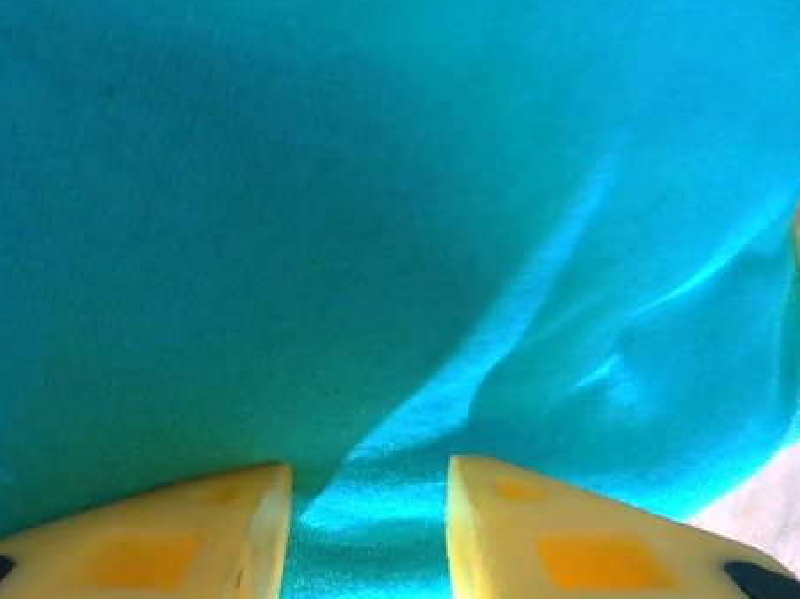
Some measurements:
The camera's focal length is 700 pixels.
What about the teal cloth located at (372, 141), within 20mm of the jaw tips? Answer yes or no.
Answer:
no
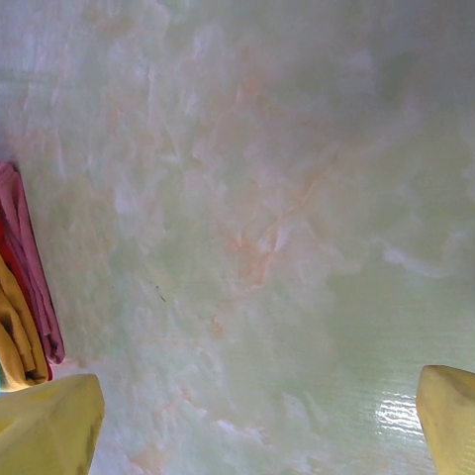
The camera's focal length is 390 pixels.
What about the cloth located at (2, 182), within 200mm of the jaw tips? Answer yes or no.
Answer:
no
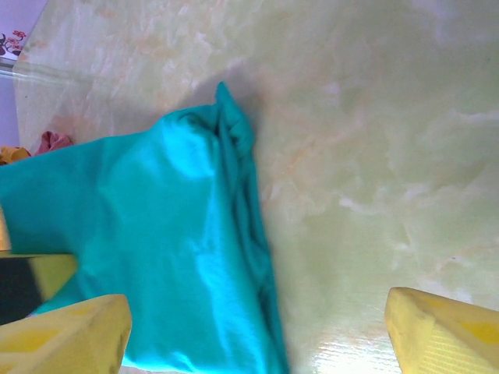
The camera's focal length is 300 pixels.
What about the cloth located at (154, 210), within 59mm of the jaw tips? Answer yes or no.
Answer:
no
